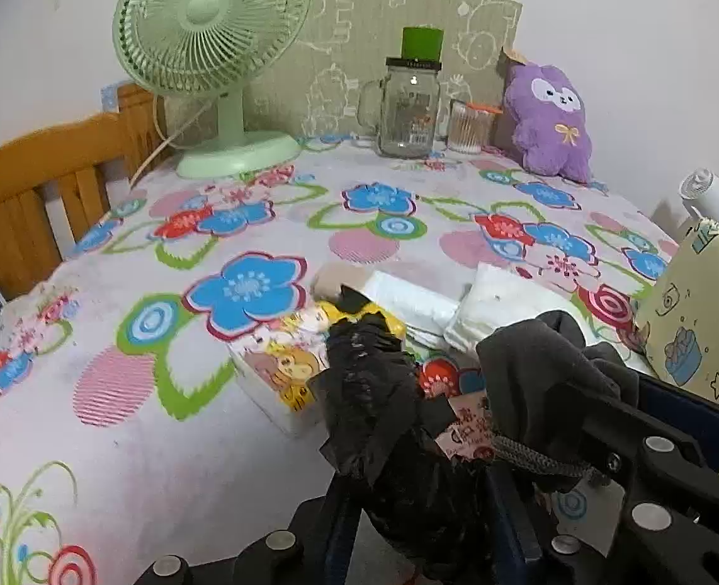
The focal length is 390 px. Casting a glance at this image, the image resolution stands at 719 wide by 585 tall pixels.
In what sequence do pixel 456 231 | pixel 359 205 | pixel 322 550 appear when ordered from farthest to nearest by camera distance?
pixel 359 205 > pixel 456 231 > pixel 322 550

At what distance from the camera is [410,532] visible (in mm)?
78

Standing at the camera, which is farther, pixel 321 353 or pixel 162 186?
pixel 162 186

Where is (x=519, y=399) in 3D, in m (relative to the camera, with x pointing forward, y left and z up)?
(0.114, -0.051, -0.034)

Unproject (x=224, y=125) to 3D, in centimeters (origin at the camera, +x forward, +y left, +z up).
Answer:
(46.7, 18.5, 22.9)

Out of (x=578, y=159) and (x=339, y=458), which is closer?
(x=339, y=458)

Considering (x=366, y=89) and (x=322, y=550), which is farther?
(x=366, y=89)

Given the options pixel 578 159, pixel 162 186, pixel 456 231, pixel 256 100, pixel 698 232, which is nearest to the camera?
pixel 698 232

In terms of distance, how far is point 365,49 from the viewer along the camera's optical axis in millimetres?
531

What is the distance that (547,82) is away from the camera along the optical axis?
50.0 centimetres

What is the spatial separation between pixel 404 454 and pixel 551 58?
2.348 feet

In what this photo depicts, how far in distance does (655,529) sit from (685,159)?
97.5 centimetres

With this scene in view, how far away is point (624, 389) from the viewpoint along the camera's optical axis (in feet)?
0.312

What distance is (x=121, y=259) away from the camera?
0.291 metres

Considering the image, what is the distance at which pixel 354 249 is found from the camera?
290 mm

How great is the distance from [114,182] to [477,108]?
24.30 inches

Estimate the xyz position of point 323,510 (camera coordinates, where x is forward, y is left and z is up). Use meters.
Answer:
(0.080, 0.010, -0.050)

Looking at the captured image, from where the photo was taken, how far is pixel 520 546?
5.9cm

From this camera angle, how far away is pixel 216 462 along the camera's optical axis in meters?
0.147

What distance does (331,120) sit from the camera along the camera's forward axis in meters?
0.598

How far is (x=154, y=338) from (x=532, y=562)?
22.3 centimetres

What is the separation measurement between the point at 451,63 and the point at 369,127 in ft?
0.572

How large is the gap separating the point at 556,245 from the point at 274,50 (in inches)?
14.13
